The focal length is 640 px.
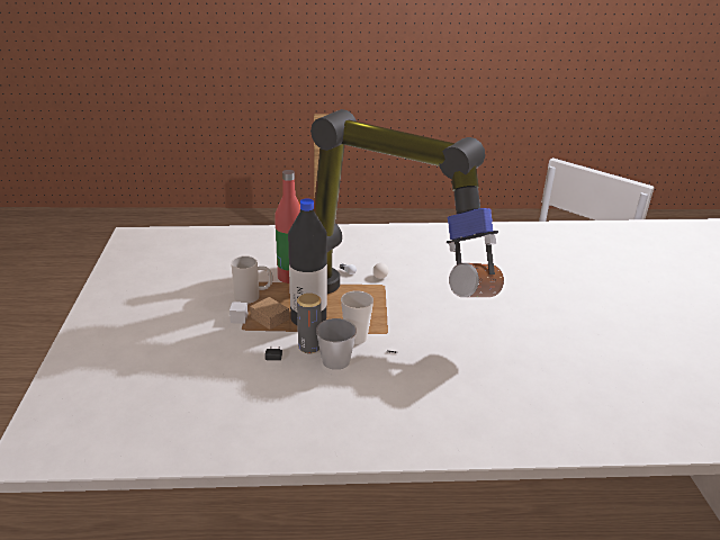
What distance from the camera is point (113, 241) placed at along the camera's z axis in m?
1.880

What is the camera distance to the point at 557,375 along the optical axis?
141.7cm

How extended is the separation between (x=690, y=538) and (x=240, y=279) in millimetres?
1708

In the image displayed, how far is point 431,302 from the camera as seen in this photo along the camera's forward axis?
5.410 ft

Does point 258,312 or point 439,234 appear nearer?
point 258,312

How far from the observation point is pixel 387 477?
117.2 cm

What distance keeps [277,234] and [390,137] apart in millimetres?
410

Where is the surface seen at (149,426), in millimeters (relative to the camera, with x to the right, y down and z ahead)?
(-412, 306, 1238)

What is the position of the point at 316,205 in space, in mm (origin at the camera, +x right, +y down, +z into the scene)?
(-105, -157, 1555)

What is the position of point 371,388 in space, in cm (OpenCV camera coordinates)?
(2.5, 25.0, 135.8)

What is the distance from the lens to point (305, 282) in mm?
1471

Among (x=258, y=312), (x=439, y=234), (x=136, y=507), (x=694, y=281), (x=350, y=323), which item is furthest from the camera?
(x=136, y=507)

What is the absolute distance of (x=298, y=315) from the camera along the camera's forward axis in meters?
1.408

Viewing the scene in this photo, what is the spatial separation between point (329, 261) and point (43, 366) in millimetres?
708

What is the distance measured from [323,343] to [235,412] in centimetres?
23.1

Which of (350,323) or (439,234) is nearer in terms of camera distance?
(350,323)

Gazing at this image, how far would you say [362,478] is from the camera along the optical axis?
3.836ft

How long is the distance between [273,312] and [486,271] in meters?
0.505

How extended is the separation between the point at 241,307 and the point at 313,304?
0.784ft

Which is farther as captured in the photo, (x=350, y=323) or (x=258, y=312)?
(x=258, y=312)

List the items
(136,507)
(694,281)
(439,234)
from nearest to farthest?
(694,281)
(439,234)
(136,507)

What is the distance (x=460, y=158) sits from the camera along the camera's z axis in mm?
1397

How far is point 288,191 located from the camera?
159.4cm
